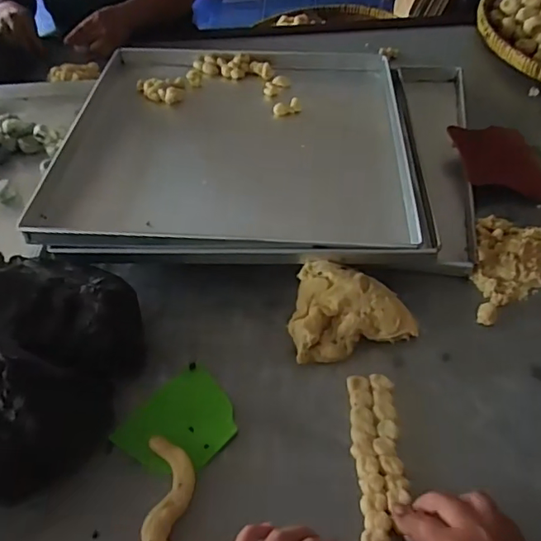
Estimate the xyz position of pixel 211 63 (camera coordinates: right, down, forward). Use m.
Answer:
(-0.107, -0.379, 0.967)

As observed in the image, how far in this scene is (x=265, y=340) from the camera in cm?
63.2

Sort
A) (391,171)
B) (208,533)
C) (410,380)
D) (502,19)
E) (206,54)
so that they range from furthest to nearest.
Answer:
(502,19), (206,54), (391,171), (410,380), (208,533)

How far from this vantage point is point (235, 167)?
31.01 inches

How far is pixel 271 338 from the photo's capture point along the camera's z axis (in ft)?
2.078

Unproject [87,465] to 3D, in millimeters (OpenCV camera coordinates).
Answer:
(-187, 200, 544)

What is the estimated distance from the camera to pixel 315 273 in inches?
25.92

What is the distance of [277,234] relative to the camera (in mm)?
695

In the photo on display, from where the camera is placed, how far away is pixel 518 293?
65.4 centimetres

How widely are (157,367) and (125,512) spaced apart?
156 mm

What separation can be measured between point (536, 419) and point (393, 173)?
36.5 centimetres

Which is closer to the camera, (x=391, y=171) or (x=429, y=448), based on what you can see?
(x=429, y=448)

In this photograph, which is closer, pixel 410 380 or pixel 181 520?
pixel 181 520

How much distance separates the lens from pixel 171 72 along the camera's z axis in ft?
3.243

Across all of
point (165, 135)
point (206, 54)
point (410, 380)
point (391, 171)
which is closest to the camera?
point (410, 380)

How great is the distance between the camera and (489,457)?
52.6cm

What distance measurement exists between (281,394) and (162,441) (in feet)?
0.446

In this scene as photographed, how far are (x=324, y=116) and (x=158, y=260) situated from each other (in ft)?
1.202

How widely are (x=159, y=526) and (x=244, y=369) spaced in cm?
18.7

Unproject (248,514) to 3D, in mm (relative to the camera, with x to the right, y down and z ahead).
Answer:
(-21, 232, 505)

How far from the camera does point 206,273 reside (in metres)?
0.709

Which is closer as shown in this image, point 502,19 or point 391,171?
point 391,171

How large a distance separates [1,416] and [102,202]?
0.321 metres
